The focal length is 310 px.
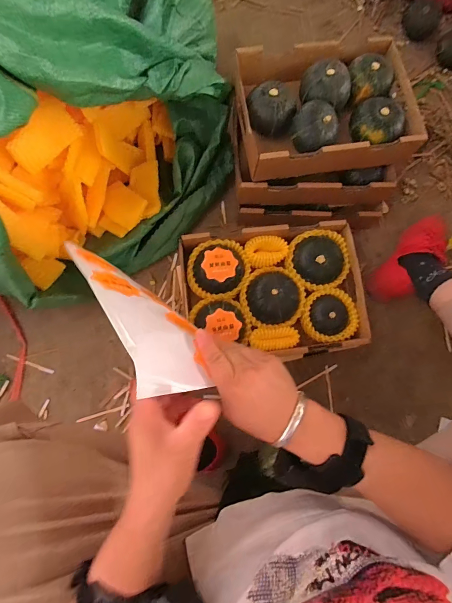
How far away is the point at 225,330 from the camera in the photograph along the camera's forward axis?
20.08 inches

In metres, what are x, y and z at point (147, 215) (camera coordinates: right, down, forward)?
(-0.155, -0.171, 0.615)

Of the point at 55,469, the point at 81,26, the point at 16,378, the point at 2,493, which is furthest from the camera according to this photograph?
the point at 16,378

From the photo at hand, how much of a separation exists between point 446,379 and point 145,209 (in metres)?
0.69

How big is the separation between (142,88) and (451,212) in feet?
2.48

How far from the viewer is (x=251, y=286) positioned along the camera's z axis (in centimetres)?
54.7

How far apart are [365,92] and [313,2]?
54.7 cm

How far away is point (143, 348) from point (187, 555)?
0.22 meters

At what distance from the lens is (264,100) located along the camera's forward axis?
1.771 ft

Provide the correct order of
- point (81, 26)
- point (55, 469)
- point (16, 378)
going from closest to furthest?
point (55, 469), point (81, 26), point (16, 378)

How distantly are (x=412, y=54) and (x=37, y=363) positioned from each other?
1.24 metres

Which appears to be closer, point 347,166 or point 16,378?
point 347,166

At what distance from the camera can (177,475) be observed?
0.25 m

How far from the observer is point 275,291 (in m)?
0.53

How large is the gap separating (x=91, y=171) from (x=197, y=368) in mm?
484

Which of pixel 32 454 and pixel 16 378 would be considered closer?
pixel 32 454

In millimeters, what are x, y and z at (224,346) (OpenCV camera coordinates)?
(-1, 47, 325)

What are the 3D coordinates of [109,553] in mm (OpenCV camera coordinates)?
(-92, 199, 245)

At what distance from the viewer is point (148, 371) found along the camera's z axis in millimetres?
275

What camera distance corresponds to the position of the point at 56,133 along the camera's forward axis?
0.57m

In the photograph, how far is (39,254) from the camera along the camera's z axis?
53.5cm

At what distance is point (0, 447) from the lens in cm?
28.9

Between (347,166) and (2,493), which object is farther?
(347,166)
